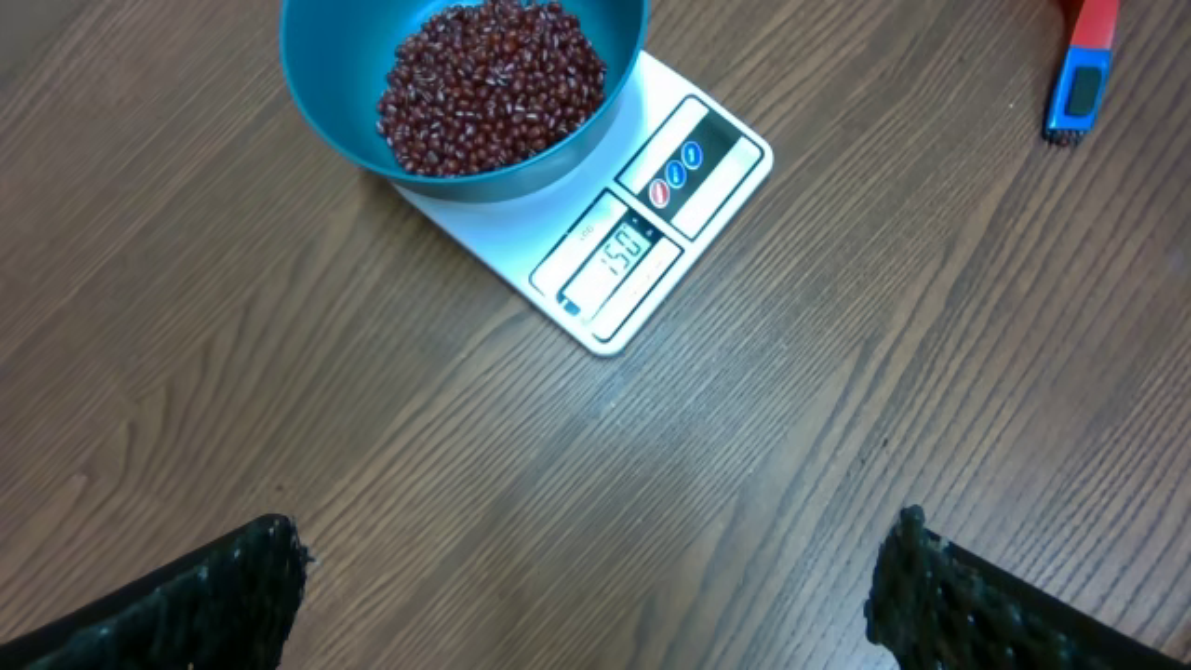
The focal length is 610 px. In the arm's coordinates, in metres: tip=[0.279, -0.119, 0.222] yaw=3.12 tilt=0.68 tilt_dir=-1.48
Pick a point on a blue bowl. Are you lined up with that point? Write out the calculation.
Blue bowl: pixel (341, 34)
Spot straight below the gripper: (633, 498)
Error right in the image ≈ -0.143 m
Error up in the image ≈ 0.223 m
Image right, in the arm's axes = (cos(yaw), sin(yaw)) = (cos(3.12), sin(3.12)) = (-1.000, 0.022)
Image up, in the arm's axes = (-sin(yaw), cos(yaw)) = (-0.022, -1.000)
Move = error right * image right + error up * image up = -0.143 * (-1.000, 0.022) + 0.223 * (-0.022, -1.000) = (0.138, -0.226) m
Goal = tip + move = (0.279, -0.119) + (0.138, -0.226) = (0.417, -0.345) m
Distance to move = sqrt(0.138^2 + (-0.226)^2) = 0.265 m
Lined up (within 0.02 m)? 0.265 >= 0.02, so no
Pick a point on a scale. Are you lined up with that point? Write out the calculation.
Scale: pixel (592, 244)
Spot straight below the gripper: (633, 498)
Error right in the image ≈ -0.021 m
Error up in the image ≈ 0.133 m
Image right, in the arm's axes = (cos(yaw), sin(yaw)) = (cos(3.12), sin(3.12)) = (-1.000, 0.022)
Image up, in the arm's axes = (-sin(yaw), cos(yaw)) = (-0.022, -1.000)
Move = error right * image right + error up * image up = -0.021 * (-1.000, 0.022) + 0.133 * (-0.022, -1.000) = (0.018, -0.133) m
Goal = tip + move = (0.279, -0.119) + (0.018, -0.133) = (0.297, -0.252) m
Distance to move = sqrt(0.018^2 + (-0.133)^2) = 0.134 m
Lined up (within 0.02 m)? 0.134 >= 0.02, so no
